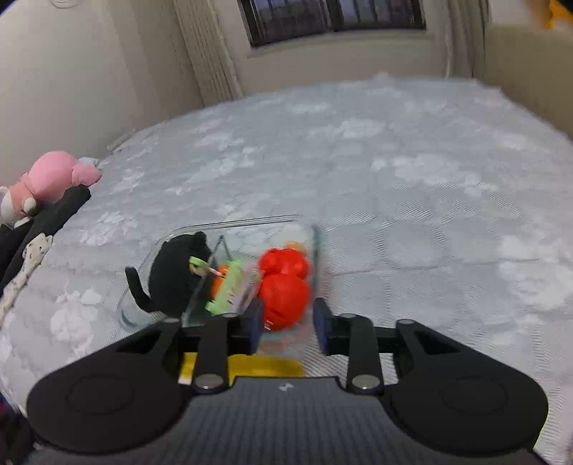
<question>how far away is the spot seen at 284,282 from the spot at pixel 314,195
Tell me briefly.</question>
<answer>approx 199 millimetres</answer>
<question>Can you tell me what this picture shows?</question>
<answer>A black two-fingered gripper is over a bed with a pale patterned cover, in front of a clear bin holding a red object, a black object and a few other items, with a pink plush toy off to the left.</answer>
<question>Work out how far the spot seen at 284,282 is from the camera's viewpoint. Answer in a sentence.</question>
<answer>I'd estimate 214 millimetres.</answer>
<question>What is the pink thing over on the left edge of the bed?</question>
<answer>A pink stuffed toy.</answer>
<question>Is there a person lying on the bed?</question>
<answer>No, nobody is lying on the bed.</answer>
